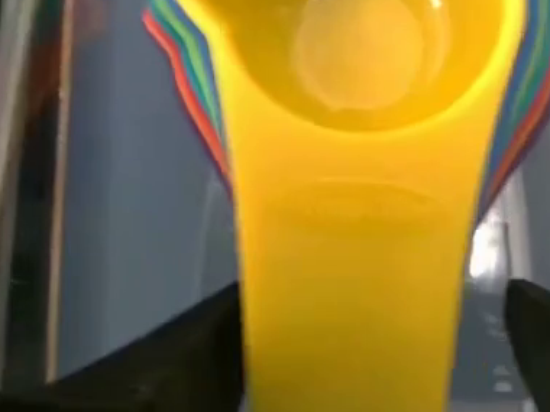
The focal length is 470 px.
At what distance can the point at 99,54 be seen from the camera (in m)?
0.169

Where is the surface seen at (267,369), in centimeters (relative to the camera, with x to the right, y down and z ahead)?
(-0.1, 2.9, 8.4)

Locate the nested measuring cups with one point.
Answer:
(359, 112)

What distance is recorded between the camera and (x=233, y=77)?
0.079 meters

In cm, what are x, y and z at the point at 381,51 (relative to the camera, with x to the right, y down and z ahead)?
(2.1, -3.1, 9.2)

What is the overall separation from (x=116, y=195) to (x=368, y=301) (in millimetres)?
108

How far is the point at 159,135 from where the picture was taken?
0.162 meters

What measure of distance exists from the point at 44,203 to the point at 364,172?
0.408ft

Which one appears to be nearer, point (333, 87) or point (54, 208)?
point (333, 87)

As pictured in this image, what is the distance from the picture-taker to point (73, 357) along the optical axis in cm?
15.8

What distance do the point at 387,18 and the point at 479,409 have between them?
4.66 inches

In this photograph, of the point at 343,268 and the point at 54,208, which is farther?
the point at 54,208

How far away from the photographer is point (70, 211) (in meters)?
0.164

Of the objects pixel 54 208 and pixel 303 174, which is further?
pixel 54 208

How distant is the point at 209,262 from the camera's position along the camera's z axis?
155 mm

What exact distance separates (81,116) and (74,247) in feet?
0.144

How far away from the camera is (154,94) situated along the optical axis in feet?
0.539

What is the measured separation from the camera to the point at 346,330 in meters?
0.082
